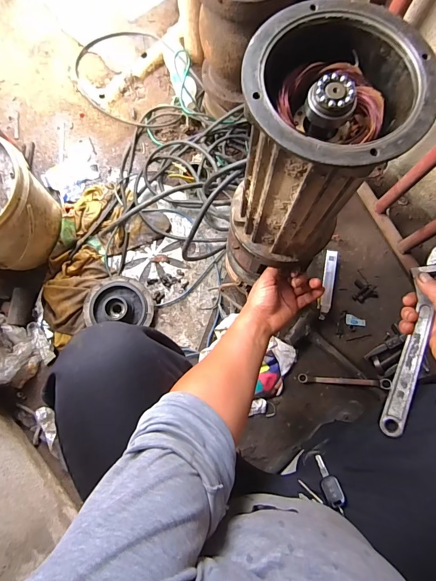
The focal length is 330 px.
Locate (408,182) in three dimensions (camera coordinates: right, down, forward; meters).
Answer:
(0.424, -0.240, 0.735)

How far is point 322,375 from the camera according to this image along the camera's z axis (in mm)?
828

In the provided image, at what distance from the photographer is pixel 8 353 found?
797 mm

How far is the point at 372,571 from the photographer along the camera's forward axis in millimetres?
313

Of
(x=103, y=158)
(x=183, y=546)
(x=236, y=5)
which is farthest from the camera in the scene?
(x=103, y=158)

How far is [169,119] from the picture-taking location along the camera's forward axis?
98.6 cm

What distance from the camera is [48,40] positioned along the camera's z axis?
1.04 meters

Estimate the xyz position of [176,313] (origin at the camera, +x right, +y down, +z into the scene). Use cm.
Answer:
(-11.0, 5.9, 86.7)

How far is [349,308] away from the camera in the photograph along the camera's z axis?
86.9 centimetres

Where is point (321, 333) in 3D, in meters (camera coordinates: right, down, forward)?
(0.263, 0.111, 0.842)

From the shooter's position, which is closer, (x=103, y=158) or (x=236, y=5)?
(x=236, y=5)

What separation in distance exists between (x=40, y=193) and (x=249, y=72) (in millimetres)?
639

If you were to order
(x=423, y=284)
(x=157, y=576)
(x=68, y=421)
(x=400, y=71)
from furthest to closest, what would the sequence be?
(x=423, y=284)
(x=68, y=421)
(x=400, y=71)
(x=157, y=576)

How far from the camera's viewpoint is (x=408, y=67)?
0.30 m

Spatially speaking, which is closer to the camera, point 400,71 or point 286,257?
point 400,71

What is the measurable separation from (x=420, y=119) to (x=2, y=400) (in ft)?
3.08

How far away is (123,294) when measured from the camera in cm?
84.8

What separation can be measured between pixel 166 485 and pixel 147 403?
0.414 feet

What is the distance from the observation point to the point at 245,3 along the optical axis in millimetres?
632

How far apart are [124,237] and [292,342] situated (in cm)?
52.4

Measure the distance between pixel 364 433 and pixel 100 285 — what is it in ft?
2.19

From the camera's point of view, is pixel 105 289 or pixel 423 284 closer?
pixel 423 284
